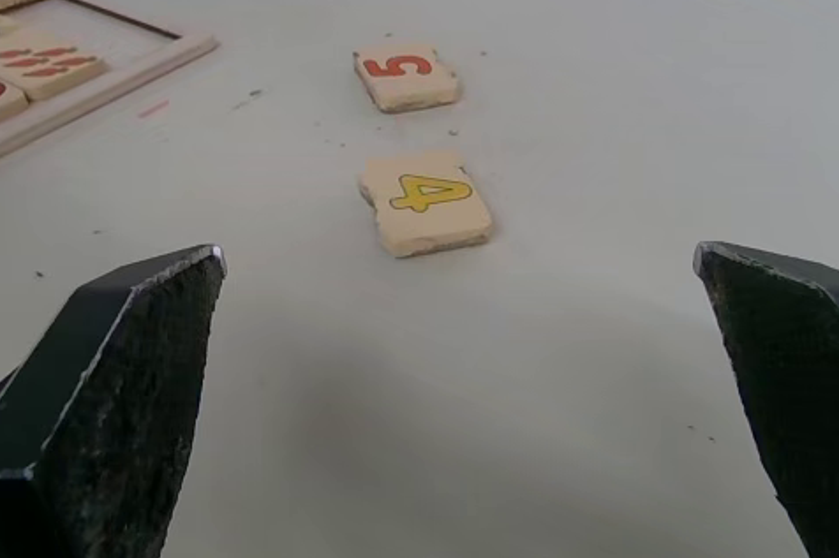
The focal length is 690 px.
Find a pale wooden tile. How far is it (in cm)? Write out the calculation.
Pixel: (430, 210)
Edge pixels: (375, 211), (476, 193)
Apparent span = √((476 - 375)² + (211 - 193)²) = 103 px
Actual span ≈ 2.6 cm
Depth = focal length × actual span / apparent span = 690 × 2.6 / 103 = 17.4 cm
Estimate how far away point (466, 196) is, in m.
0.172
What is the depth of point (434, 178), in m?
0.178
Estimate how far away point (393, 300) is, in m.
0.151
